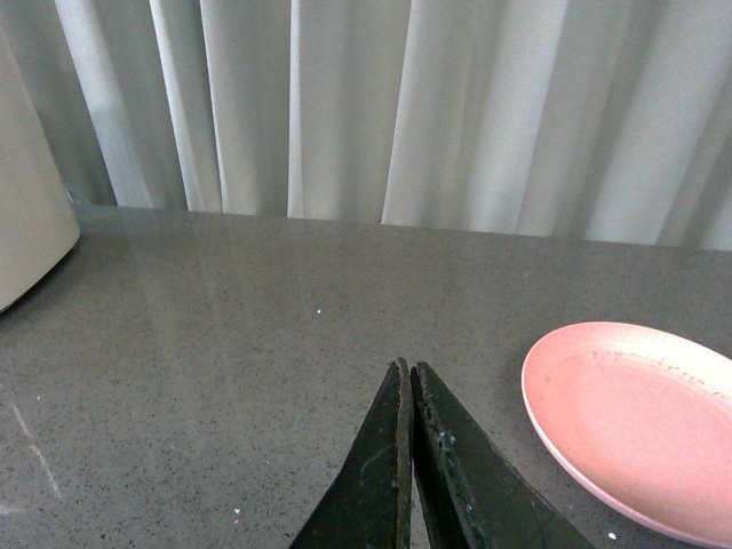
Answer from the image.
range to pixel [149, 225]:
750 mm
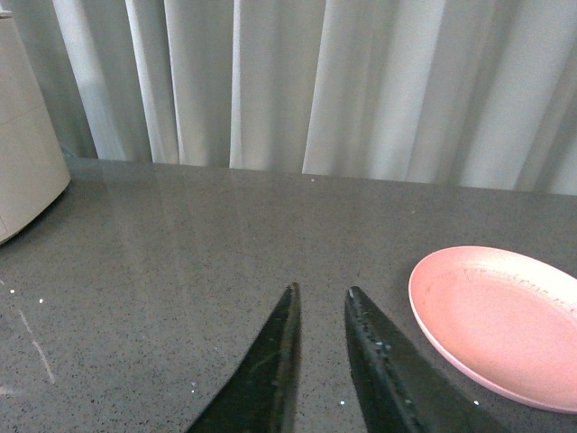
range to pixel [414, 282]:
430 mm
